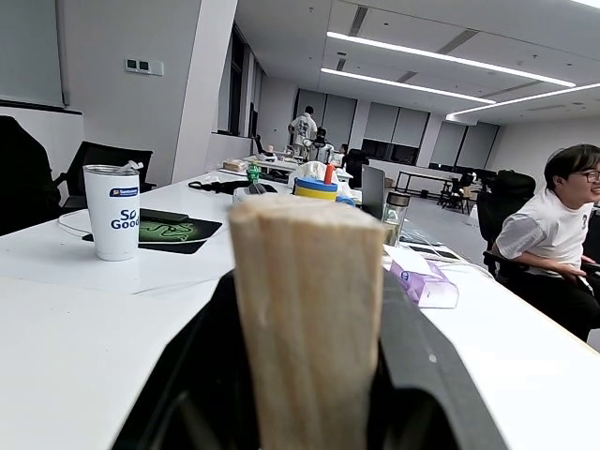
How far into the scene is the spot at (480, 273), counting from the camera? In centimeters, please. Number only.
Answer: 80.7
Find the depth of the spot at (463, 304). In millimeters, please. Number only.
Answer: 599
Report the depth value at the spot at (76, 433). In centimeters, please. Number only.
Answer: 23.3
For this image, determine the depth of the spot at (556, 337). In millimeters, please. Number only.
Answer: 515
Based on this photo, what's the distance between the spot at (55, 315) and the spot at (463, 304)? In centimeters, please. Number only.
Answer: 69.4
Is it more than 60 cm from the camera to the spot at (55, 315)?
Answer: No
